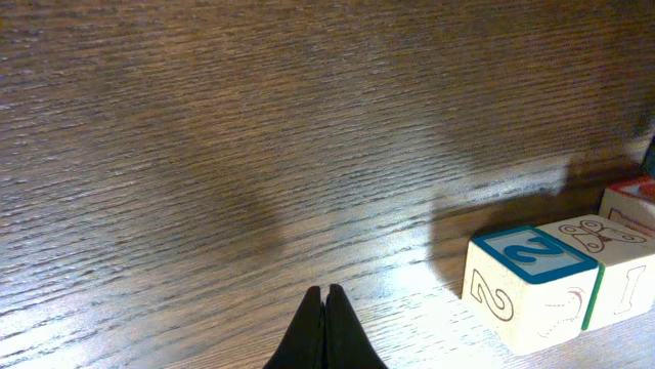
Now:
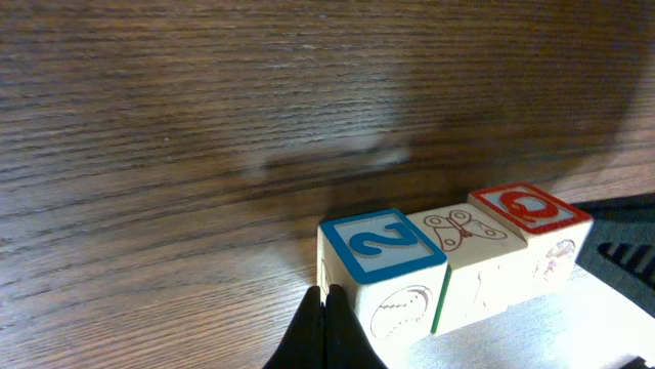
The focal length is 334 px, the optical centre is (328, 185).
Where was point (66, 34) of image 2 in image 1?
[299, 126]
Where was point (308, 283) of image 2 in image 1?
[451, 296]
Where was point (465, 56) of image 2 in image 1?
[577, 92]
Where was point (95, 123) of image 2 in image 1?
[309, 182]
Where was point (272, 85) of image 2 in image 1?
[424, 140]
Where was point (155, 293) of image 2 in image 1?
hidden
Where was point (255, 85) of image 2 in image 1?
[412, 141]
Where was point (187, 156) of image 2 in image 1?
[364, 199]
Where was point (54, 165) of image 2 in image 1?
[284, 213]
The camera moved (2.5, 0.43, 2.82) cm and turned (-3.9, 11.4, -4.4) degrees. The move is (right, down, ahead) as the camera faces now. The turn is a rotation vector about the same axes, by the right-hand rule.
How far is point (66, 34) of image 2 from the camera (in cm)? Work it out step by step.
Match in image 1: (299, 126)
Lens distortion: small
Corrected for the turn = (299, 126) rotated by (3.9, -11.4, 4.4) degrees = (235, 95)
Parallax in x = 235 − 66 = 169 px
Pixels from centre = 235 − 328 = -93 px
Depth = (focal length × move right − pixels from centre × move ahead) / parallax = (334 × 2.5 − (-93) × 2.82) / 169 = (835 − (-262.26)) / 169 = 1097.26 / 169 = 6.5 cm
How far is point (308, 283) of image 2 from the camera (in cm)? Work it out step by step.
Match in image 1: (451, 296)
Lens distortion: small
Corrected for the turn = (451, 296) rotated by (3.9, -11.4, 4.4) degrees = (371, 273)
Parallax in x = 371 − 308 = 63 px
Pixels from centre = 371 − 328 = 43 px
Depth = (focal length × move right − pixels from centre × move ahead) / parallax = (334 × 2.5 − 43 × 2.82) / 63 = (835 − 121.26) / 63 = 713.74 / 63 = 11.3 cm
